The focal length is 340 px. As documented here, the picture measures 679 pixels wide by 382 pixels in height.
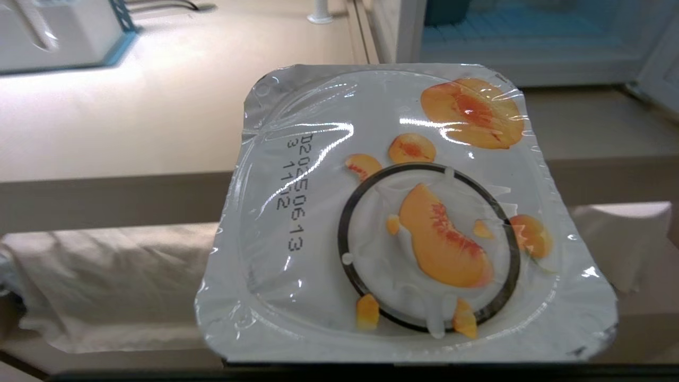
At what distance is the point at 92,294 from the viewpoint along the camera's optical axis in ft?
2.476

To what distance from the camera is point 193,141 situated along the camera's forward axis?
446 millimetres

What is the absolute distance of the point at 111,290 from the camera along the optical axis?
0.752 metres

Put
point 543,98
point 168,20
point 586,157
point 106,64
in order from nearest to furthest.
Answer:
point 586,157
point 543,98
point 106,64
point 168,20

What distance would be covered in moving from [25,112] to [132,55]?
204 mm

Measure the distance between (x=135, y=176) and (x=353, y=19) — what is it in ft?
1.729

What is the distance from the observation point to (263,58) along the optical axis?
24.13 inches

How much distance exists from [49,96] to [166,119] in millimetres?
222

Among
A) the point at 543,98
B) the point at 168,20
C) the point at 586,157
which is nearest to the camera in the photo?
the point at 586,157

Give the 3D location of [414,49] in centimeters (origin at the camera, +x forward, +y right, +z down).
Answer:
(45.5, 9.8, -18.8)

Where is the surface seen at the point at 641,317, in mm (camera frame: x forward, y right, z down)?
(790, 695, 289)

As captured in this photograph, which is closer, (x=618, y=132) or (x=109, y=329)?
(x=618, y=132)

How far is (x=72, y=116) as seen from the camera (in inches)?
19.49

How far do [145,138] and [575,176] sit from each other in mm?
557

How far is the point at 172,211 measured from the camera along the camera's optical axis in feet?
1.470

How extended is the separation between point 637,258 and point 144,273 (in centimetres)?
102.6

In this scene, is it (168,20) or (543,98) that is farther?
(168,20)

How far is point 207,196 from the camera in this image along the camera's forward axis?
16.90 inches

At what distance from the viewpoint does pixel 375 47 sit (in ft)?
2.068

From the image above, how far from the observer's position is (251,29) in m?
0.712

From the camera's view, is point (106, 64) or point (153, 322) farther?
point (153, 322)

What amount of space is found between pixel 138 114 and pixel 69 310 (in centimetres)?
55.4

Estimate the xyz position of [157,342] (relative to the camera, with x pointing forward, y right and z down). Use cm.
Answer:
(75.5, -40.1, 33.1)
